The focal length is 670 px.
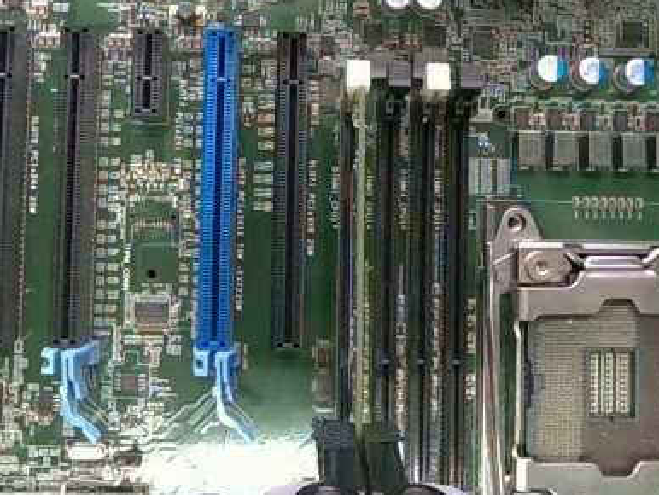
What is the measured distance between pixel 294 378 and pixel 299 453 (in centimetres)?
2.2

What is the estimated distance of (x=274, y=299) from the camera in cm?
19.9

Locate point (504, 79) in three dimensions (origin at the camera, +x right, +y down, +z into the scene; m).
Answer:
(0.054, -0.052, 0.203)

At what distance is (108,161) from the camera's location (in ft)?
0.649

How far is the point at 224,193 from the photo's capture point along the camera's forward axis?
0.634 ft

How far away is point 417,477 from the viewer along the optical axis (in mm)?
203

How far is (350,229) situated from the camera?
0.202 meters

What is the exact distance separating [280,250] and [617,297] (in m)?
0.100

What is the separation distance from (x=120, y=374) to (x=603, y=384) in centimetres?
14.3

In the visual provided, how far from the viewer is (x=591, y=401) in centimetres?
20.5

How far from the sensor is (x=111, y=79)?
19.7cm

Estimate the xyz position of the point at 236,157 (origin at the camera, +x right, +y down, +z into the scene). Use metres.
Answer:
(-0.028, -0.027, 0.199)

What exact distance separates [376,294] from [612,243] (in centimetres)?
7.4

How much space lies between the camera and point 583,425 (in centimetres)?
20.4

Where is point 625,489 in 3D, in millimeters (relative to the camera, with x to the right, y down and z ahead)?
(87, 71, 204)

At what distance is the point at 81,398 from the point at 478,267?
0.394 ft

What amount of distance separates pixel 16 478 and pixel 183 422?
51 millimetres

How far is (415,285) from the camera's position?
0.202 metres
